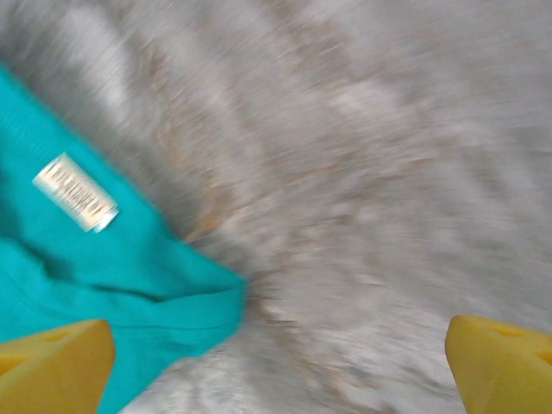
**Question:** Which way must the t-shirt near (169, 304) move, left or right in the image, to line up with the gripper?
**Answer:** Right

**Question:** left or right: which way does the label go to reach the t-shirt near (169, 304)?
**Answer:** Right

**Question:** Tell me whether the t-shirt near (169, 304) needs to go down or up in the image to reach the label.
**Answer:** Up

